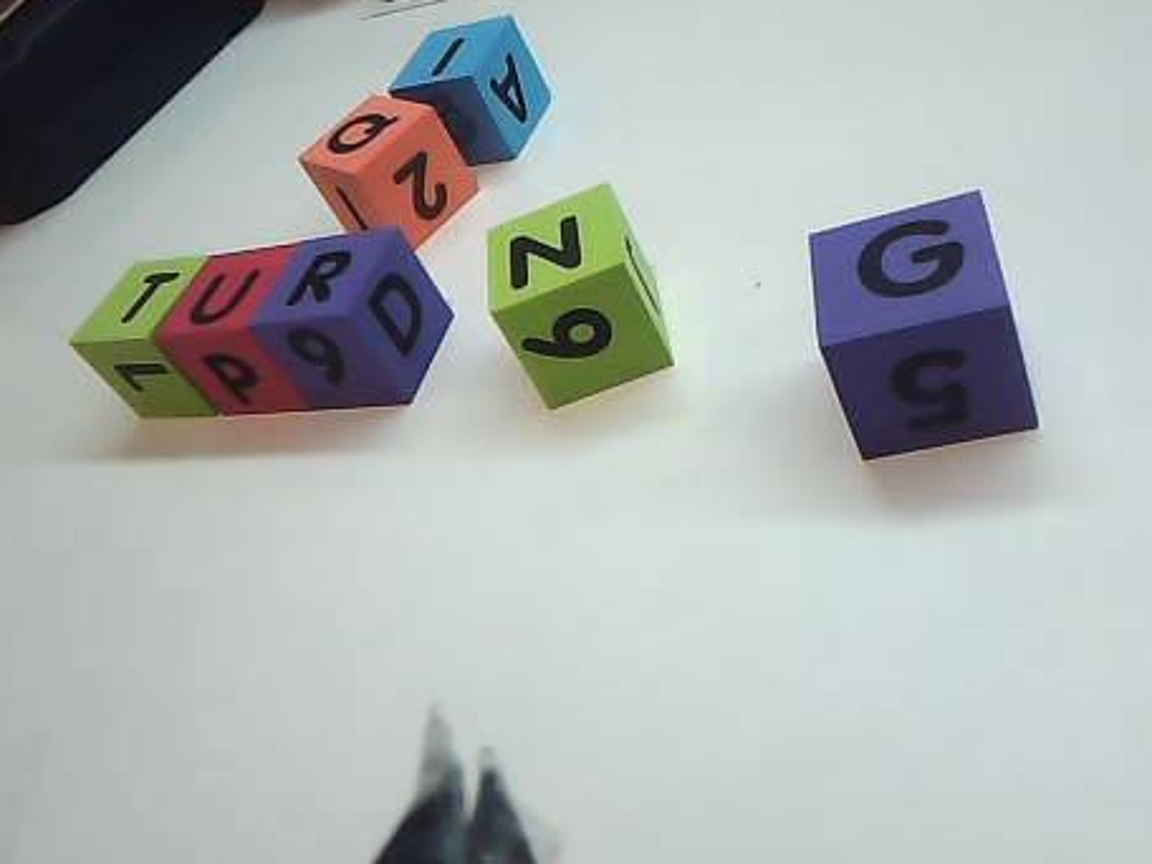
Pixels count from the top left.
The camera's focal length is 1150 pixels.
(1) What's your best estimate of how long the purple end block seen at column 915, row 314 is? Roughly is fine. Spell it out.
Solution: Three inches.
(2) gripper aperture needed for the blue block seen at column 476, row 74? Roughly is fine. Spell it out.
Solution: Three inches.
(3) the purple end block seen at column 915, row 314 broader than 5 inches
(Y/N)
Solution: N.
